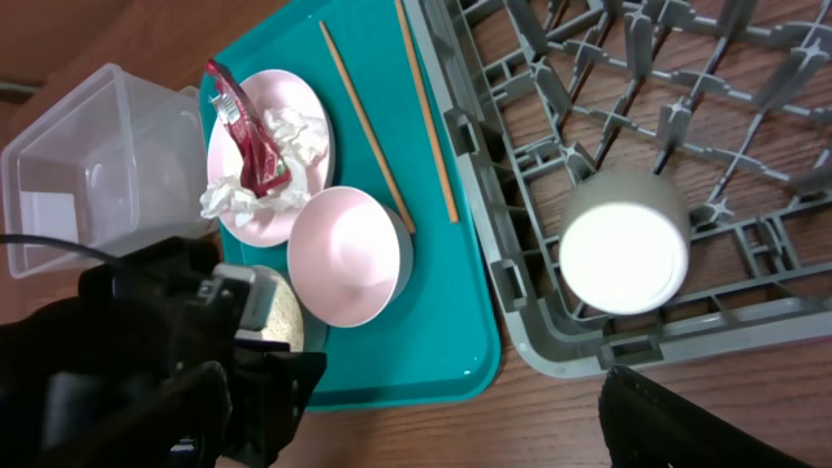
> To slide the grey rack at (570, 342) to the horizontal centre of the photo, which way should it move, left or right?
left
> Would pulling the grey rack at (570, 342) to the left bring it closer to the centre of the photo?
yes
